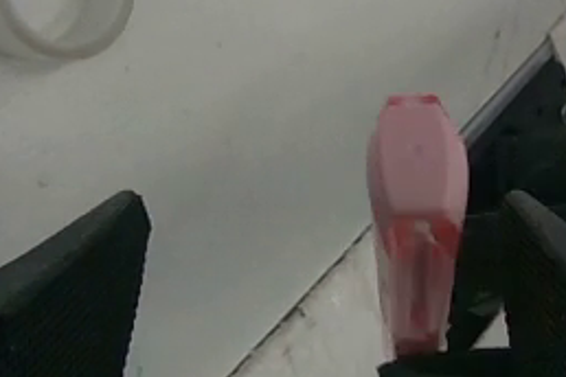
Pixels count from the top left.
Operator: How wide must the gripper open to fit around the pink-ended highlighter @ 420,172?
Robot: Something like 1.4 cm.
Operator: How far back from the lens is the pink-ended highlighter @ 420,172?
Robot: Estimated at 12.9 cm.
